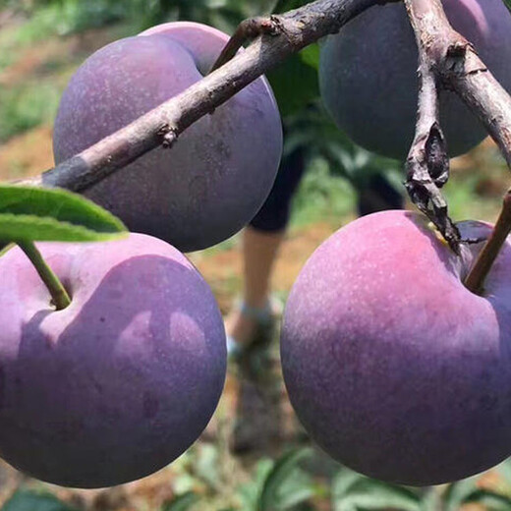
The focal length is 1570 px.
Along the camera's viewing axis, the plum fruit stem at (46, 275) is 371 millimetres out.
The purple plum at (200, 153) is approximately 60 millimetres in width.
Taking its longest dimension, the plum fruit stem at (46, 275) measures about 18 millimetres.
